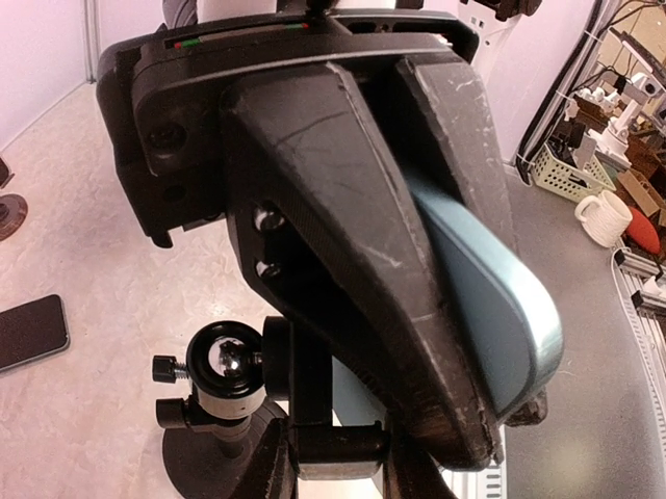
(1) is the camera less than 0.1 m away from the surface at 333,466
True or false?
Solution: true
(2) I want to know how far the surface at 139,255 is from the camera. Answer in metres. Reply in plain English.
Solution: 0.400 m or so.
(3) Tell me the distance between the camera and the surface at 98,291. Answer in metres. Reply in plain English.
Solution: Somewhere near 0.355 m.
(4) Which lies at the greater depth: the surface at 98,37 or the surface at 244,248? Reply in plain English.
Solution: I think the surface at 98,37.
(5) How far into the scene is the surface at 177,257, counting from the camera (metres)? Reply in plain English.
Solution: 0.412 m, roughly.
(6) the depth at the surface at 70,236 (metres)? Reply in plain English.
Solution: It's roughly 0.388 m from the lens.
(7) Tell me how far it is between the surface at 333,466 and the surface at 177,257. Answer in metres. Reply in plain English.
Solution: Approximately 0.390 m.
